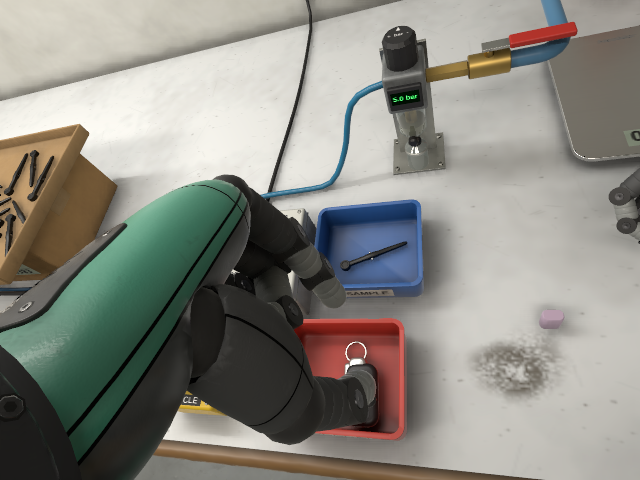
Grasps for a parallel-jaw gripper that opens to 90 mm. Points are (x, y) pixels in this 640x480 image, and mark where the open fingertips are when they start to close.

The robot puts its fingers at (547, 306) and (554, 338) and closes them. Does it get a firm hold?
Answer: Yes

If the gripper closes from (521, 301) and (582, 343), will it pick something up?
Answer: Yes

